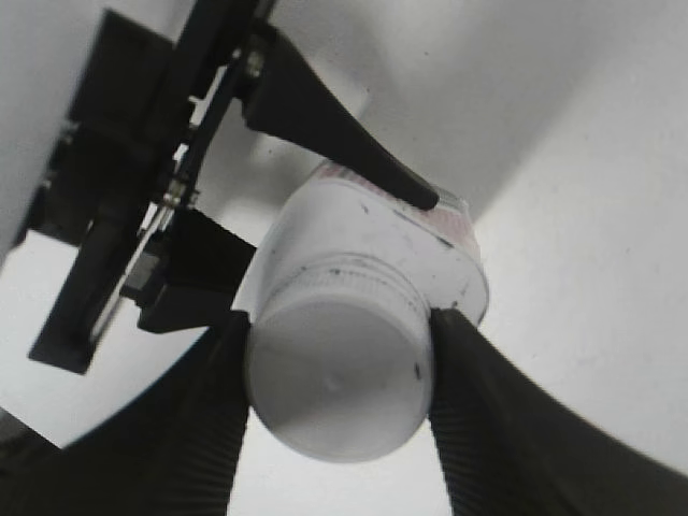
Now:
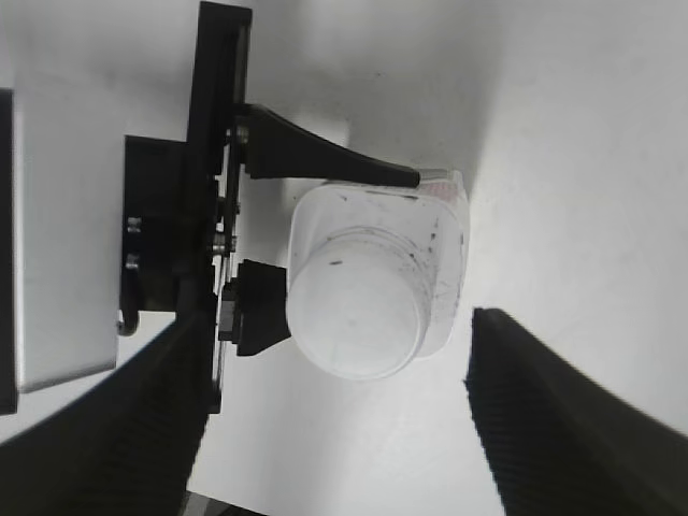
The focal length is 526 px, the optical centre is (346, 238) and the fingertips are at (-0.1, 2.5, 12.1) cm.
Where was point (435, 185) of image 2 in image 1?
[450, 216]
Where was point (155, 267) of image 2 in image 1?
[74, 196]
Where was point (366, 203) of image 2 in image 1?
[390, 228]
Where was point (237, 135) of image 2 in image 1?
[246, 62]
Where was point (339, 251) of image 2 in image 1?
[348, 292]
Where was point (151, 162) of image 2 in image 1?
[124, 54]
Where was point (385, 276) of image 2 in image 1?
[396, 347]
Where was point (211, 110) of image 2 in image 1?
[224, 15]
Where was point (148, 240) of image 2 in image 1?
[79, 158]
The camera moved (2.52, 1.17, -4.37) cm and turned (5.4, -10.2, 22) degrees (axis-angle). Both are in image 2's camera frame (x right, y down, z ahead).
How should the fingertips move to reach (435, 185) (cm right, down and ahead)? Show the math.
In image 1: (450, 216)
Lens distortion: small
Corrected for the turn = (450, 216) rotated by (-5.4, 10.2, -22) degrees = (542, 207)
Disparity in x = 542 - 435 = 107 px
Pixels from centre = 542 - 346 = 196 px
Depth = (focal length × move right - pixels from centre × move ahead) / disparity = (526 × 2.52 - 196 × (-4.37)) / 107 = (1325.52 - (-856.52)) / 107 = 2182.04 / 107 = 20.4 cm
Right of the camera = (x - centre x) × depth / focal length = (435 - 346) × 20.4 / 526 = 3.5 cm
Down from the camera = (y - centre y) × depth / focal length = (185 - 238) × 20.4 / 526 = -2.1 cm
From the fingertips = (right, down, depth) - fingertips = (3.5, -2.1, 20.4) - (-0.1, 2.5, 12.1) = (3.6, -4.6, 8.3) cm
Between the fingers? no
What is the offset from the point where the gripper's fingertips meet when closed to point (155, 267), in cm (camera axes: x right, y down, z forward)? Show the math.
In image 1: (74, 196)
Lens distortion: small
Corrected for the turn = (74, 196) rotated by (-5.4, 10.2, -22) degrees = (193, 327)
Disparity in y = 327 - 267 = 60 px
Pixels from centre = 327 - 238 = 89 px
Depth = (focal length × move down - pixels from centre × move ahead) / disparity = (526 × 1.17 - 89 × (-4.37)) / 60 = (615.42 - (-388.93)) / 60 = 1004.35 / 60 = 16.7 cm
Right of the camera = (x - centre x) × depth / focal length = (155 - 346) × 16.7 / 526 = -6.1 cm
Down from the camera = (y - centre y) × depth / focal length = (267 - 238) × 16.7 / 526 = 0.9 cm
From the fingertips = (right, down, depth) - fingertips = (-6.1, 0.9, 16.7) - (-0.1, 2.5, 12.1) = (-6.0, -1.6, 4.6) cm
Between the fingers? no
